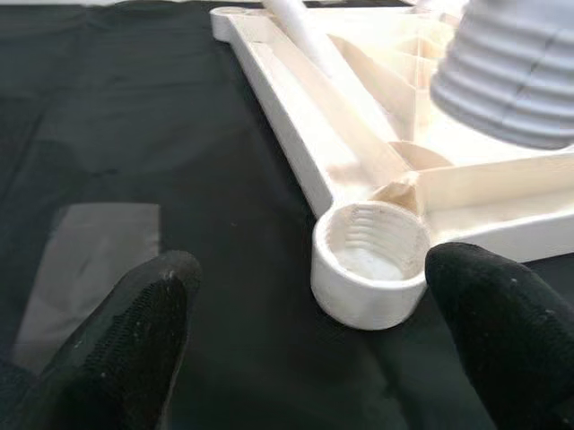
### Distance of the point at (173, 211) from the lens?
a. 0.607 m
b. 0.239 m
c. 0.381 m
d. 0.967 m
b. 0.239 m

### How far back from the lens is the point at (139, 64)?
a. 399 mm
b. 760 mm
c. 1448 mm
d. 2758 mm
a. 399 mm

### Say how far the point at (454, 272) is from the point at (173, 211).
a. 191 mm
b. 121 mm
a. 191 mm

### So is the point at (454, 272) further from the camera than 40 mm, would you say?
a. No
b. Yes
b. Yes

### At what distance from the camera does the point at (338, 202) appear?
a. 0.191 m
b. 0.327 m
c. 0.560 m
a. 0.191 m

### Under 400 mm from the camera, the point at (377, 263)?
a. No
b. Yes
b. Yes

